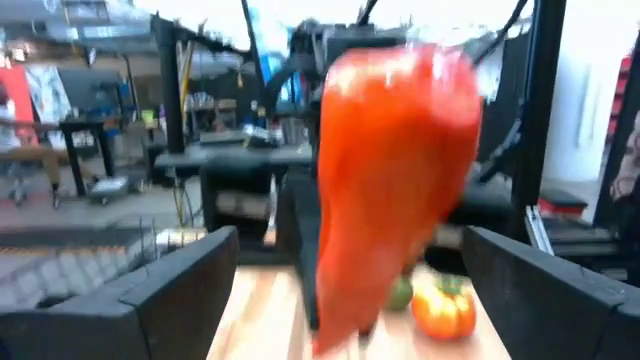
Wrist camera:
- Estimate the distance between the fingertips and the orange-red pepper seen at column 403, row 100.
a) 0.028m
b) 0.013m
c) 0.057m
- c
